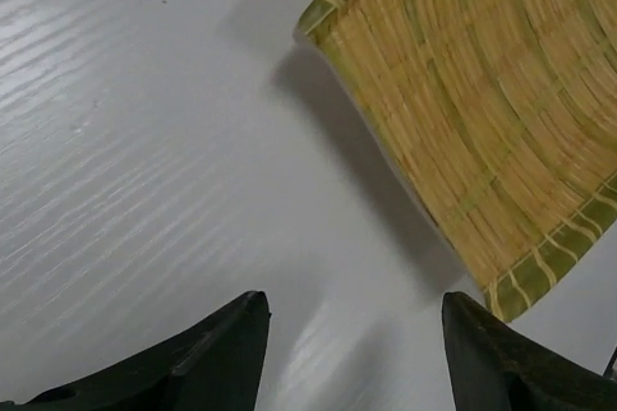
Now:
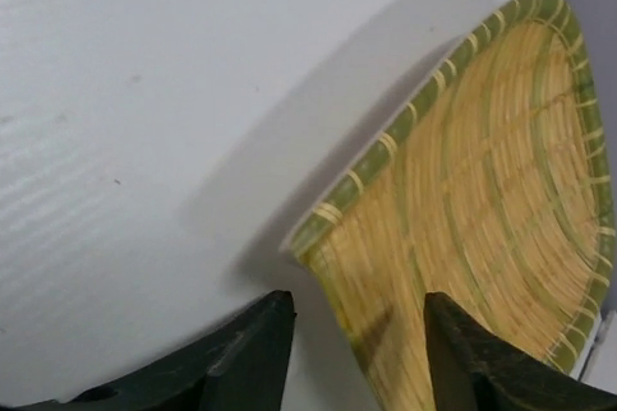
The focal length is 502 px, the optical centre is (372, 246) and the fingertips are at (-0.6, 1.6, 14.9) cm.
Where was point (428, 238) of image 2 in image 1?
[452, 58]
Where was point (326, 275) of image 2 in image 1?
[339, 58]
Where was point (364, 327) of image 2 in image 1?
[385, 113]
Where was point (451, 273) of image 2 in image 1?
[485, 101]
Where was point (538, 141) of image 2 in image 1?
out of view
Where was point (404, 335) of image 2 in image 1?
[431, 133]
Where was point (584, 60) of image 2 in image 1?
out of view
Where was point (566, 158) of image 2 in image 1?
out of view
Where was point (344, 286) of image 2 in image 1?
[358, 71]
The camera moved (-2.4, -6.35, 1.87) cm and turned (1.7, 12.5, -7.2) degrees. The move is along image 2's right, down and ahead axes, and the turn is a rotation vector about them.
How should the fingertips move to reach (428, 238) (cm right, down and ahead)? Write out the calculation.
In image 1: (452, 58)
Lens distortion: small
Corrected for the turn = (452, 58) rotated by (-1.7, -12.5, 7.2) degrees = (363, 82)
Shift in y = 82 - 238 = -156 px
Pixels from centre = 82 - 246 = -164 px
Depth = (focal length · move down - pixels from centre · move ahead) / shift = (502 · (-6.35) - (-164) · 1.87) / (-156) = (-3187.7 - (-306.68)) / (-156) = -2881.02 / (-156) = 18.5 cm
Right of the camera = (x - centre x) · depth / focal length = (428 - 372) · 18.5 / 502 = 2.1 cm
Down from the camera = (y - centre y) · depth / focal length = (238 - 246) · 18.5 / 502 = -0.3 cm
From the fingertips = (right, down, depth) - fingertips = (2.1, -0.3, 18.5) - (-0.6, 1.6, 14.9) = (2.7, -1.9, 3.6) cm
Between the fingers? no
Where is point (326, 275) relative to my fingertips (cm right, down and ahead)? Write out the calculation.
In image 1: (339, 58)
Lens distortion: small
Corrected for the turn = (339, 58) rotated by (-1.7, -12.5, 7.2) degrees = (251, 59)
Shift in y = 59 - 275 = -216 px
Pixels from centre = 59 - 246 = -187 px
Depth = (focal length · move down - pixels from centre · move ahead) / shift = (502 · (-6.35) - (-187) · 1.87) / (-216) = (-3187.7 - (-349.69)) / (-216) = -2838.01 / (-216) = 13.1 cm
Right of the camera = (x - centre x) · depth / focal length = (326 - 372) · 13.1 / 502 = -1.2 cm
Down from the camera = (y - centre y) · depth / focal length = (275 - 246) · 13.1 / 502 = 0.8 cm
From the fingertips = (right, down, depth) - fingertips = (-1.2, 0.8, 13.1) - (-0.6, 1.6, 14.9) = (-0.6, -0.8, -1.8) cm
Between the fingers? no
